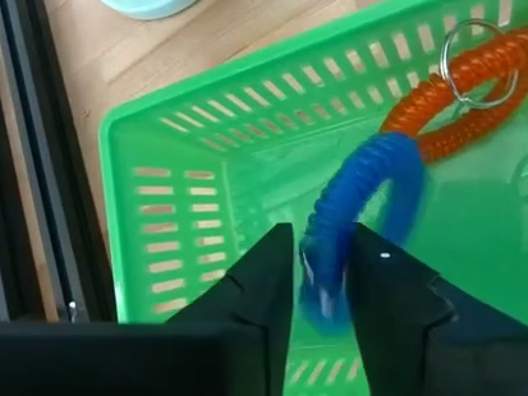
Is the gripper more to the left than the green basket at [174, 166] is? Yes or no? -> no
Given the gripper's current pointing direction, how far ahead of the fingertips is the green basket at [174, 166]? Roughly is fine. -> ~6 cm
